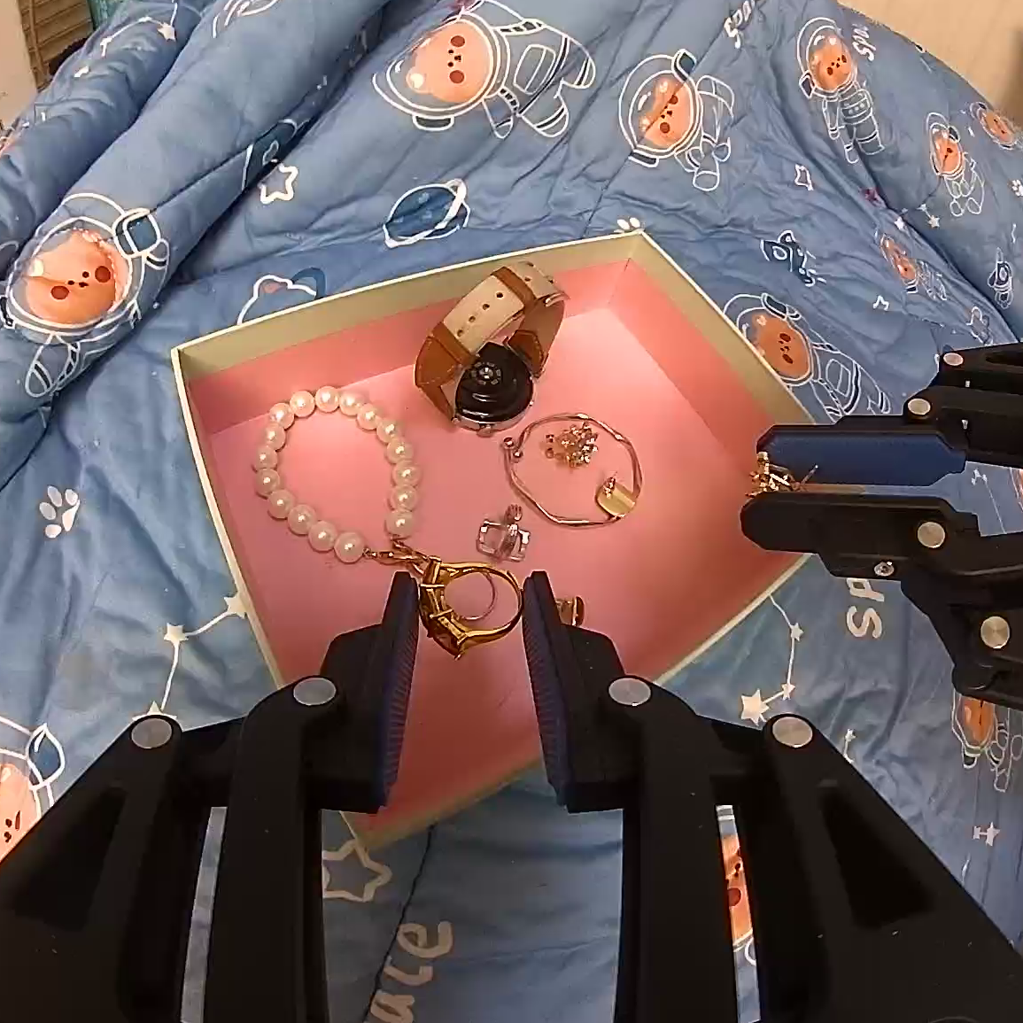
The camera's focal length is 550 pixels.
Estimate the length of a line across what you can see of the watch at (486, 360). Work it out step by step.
Actual span ≈ 5.9 cm
Opposite edges: (438, 410), (558, 289)
Span in pixels = √((558 - 438)² + (410 - 289)²) = 170 px
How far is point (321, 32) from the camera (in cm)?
18.5
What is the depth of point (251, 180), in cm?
21.2
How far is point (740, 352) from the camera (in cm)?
19.6
